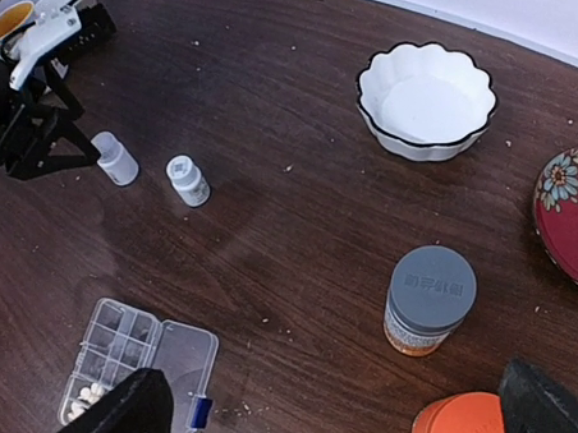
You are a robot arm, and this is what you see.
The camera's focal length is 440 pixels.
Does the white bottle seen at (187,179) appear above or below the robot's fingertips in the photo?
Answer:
Above.
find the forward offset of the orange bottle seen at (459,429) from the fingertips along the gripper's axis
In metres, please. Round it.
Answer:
Approximately 0.06 metres.
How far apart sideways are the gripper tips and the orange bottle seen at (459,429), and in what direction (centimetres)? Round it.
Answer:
7 centimetres to the right.
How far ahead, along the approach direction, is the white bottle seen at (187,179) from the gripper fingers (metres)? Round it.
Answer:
Approximately 0.28 metres.
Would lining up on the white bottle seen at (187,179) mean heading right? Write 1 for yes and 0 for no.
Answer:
0
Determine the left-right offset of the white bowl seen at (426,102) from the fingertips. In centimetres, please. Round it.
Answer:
10 centimetres to the right.
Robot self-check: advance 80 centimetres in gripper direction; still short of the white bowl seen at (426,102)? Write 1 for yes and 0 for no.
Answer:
0
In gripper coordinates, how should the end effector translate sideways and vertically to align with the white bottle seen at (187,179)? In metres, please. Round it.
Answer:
0.13 metres to the left, 0.08 metres down.
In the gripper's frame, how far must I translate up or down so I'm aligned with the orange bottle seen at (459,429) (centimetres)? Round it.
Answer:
12 centimetres down.
